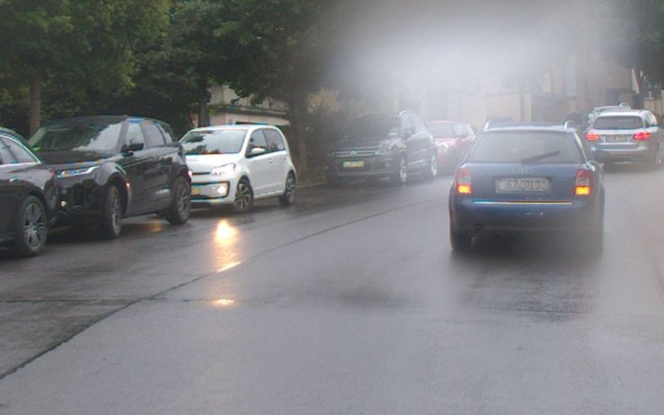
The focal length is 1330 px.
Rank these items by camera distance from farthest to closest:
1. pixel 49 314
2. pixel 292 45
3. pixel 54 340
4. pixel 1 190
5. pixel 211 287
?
1. pixel 292 45
2. pixel 1 190
3. pixel 211 287
4. pixel 49 314
5. pixel 54 340

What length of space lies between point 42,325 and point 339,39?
23.5 meters

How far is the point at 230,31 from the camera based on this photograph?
30.9 m

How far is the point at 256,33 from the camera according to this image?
110 feet

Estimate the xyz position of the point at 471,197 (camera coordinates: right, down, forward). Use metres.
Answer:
(1.49, -0.11, 14.19)

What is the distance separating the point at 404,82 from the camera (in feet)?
167

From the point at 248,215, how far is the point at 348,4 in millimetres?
12383

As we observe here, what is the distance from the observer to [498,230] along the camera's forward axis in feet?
46.3

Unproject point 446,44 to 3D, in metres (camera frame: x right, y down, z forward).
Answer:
(4.62, -6.34, 53.81)

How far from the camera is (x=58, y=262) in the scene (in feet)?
47.7

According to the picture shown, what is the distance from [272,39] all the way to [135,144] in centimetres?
1368

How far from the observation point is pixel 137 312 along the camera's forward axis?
34.5 feet

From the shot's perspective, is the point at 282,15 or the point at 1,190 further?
the point at 282,15

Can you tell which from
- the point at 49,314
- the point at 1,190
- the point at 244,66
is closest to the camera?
the point at 49,314

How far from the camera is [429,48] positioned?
56731 mm

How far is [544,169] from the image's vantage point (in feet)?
46.1

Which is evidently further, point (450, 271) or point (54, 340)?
point (450, 271)

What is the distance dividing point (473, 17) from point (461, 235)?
39022mm

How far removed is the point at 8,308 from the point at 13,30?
11042 millimetres

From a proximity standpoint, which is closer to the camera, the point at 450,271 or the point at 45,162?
the point at 450,271

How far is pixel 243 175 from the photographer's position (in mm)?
22409

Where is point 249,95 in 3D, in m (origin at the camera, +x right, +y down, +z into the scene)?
(-2.21, -2.85, 35.52)

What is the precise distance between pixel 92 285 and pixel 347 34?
21881 mm
